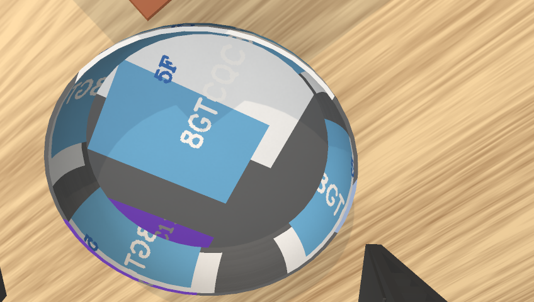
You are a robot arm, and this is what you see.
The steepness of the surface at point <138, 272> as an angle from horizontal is 86°.
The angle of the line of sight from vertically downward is 28°.
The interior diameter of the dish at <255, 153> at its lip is 8.7 centimetres.
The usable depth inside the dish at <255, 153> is 1.7 centimetres.
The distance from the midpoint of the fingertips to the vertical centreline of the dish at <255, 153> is 0.2 centimetres.
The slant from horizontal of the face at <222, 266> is 70°.
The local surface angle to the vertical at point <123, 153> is 90°.
